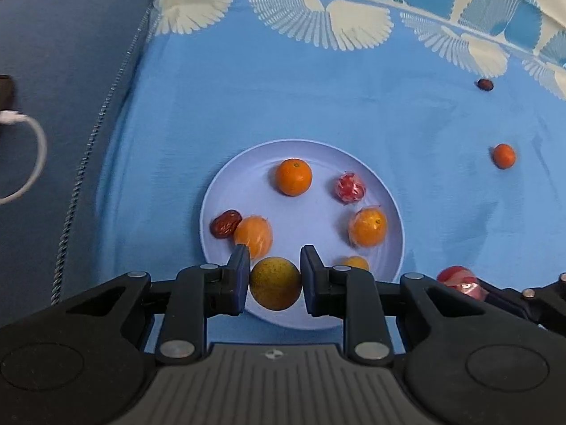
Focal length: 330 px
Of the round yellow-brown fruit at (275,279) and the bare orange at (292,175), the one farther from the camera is the bare orange.
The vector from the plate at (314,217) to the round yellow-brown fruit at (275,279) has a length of 8 in.
